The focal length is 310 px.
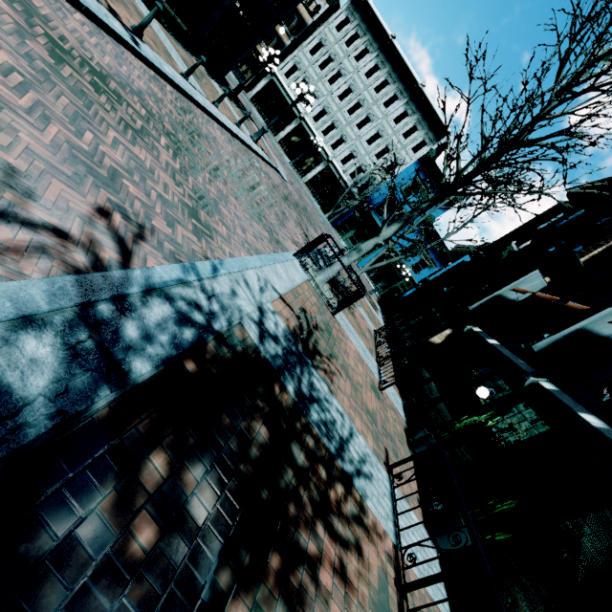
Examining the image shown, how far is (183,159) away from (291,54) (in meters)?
35.2

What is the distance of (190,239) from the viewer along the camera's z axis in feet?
14.0

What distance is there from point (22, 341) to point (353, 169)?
108 feet

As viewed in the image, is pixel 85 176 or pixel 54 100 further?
pixel 54 100

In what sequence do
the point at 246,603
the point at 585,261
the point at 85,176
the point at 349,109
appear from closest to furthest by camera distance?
the point at 246,603 < the point at 85,176 < the point at 585,261 < the point at 349,109

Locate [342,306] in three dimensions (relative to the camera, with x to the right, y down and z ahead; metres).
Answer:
(1.07, 0.01, 8.91)

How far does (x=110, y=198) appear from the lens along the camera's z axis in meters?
3.25

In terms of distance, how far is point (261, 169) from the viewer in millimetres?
13195

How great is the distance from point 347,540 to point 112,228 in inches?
159

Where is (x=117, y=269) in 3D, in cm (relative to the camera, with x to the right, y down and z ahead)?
(-171, -33, 277)

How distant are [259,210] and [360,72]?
28789 millimetres

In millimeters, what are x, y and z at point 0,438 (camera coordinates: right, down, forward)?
(-1375, 596, 1377)

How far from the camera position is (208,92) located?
39.2 feet

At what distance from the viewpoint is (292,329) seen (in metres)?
5.31

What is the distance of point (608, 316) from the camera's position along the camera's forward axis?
7496 millimetres

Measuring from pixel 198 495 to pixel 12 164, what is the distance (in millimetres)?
2912

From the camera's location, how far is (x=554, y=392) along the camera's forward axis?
7301 millimetres

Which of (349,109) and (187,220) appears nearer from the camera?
(187,220)

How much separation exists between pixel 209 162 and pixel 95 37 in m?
2.67

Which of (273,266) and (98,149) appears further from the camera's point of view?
(273,266)

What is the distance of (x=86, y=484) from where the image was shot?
1581 mm

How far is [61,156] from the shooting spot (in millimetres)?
2969

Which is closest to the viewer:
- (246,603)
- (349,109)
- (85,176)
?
(246,603)
